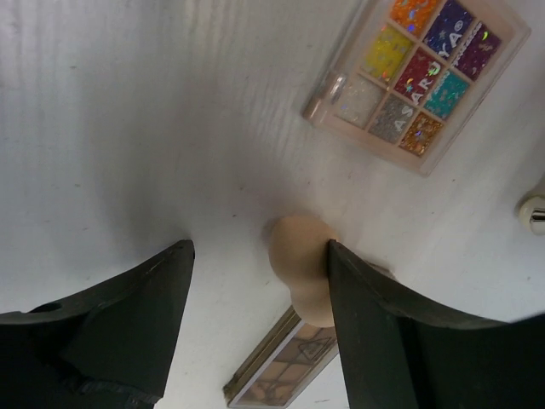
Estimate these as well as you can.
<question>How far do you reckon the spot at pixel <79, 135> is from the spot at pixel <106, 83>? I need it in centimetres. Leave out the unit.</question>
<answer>2.0</answer>
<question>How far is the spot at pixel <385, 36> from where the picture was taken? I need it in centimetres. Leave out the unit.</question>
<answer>12.0</answer>
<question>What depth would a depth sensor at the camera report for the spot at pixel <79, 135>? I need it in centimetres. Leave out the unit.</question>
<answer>11.0</answer>
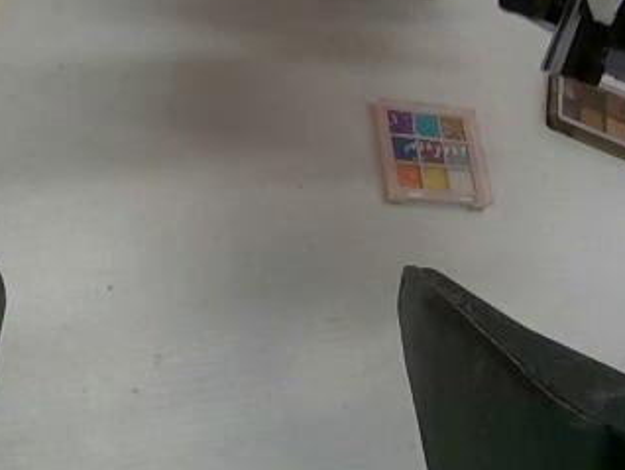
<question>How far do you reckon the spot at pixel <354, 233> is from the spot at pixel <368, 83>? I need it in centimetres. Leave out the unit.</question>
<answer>11.2</answer>
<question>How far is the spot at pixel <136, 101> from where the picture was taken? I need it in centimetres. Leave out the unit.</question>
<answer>44.4</answer>
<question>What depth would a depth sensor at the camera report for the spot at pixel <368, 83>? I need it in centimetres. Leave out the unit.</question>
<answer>51.5</answer>
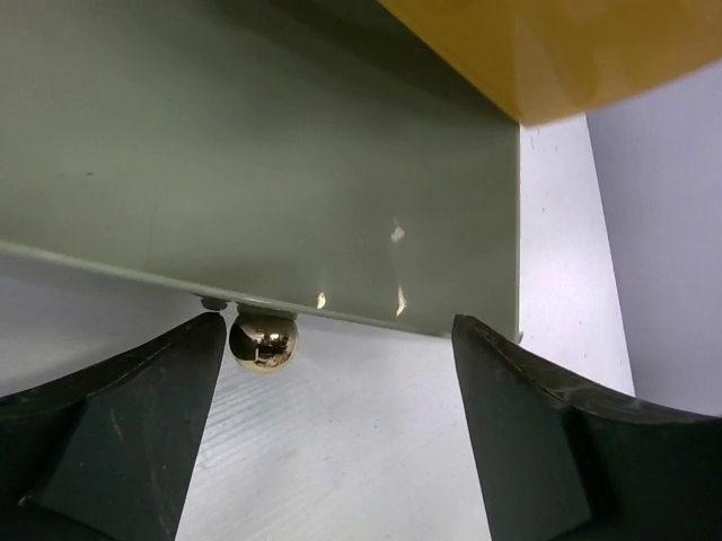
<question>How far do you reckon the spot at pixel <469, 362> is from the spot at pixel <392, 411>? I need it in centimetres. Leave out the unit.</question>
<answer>15.0</answer>
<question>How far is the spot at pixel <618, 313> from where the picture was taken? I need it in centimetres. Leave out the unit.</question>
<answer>58.8</answer>
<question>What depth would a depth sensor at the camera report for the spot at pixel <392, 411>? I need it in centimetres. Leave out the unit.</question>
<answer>26.8</answer>
